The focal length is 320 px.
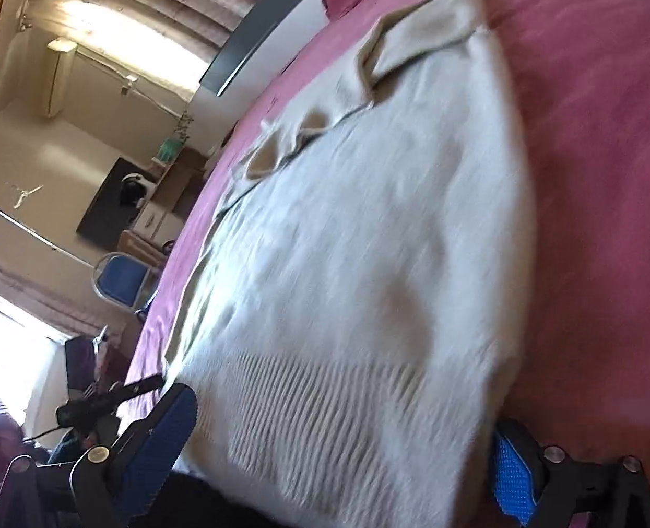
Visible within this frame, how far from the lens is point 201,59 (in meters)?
1.815

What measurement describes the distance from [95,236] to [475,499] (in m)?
2.909

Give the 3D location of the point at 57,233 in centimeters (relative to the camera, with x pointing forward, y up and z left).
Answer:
(207.0, 34.5, 225.4)

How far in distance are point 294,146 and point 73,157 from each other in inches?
123.62

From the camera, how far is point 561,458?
5.7cm

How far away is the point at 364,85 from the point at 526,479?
366 mm

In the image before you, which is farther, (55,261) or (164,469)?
(55,261)

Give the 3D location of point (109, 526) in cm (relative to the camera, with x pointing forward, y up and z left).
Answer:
(3.6, -4.8, 4.2)

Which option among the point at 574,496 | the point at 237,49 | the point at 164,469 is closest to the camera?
the point at 574,496

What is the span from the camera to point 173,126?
7.790 feet

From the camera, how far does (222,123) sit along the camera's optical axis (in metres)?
2.218

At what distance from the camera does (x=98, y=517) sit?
3.8cm

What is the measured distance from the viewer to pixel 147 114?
7.491 feet

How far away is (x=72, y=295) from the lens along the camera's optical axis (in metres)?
1.910

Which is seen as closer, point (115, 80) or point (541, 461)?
point (541, 461)

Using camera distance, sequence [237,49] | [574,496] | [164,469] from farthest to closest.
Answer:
1. [237,49]
2. [164,469]
3. [574,496]

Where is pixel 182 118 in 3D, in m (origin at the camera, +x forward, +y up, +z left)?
(2.256, 1.193, 1.126)

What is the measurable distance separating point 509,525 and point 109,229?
114.22 inches

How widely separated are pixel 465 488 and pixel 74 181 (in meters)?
3.319

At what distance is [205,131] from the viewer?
231.3cm

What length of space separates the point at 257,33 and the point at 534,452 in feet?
7.178

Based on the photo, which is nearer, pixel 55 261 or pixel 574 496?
pixel 574 496

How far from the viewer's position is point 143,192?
2318mm
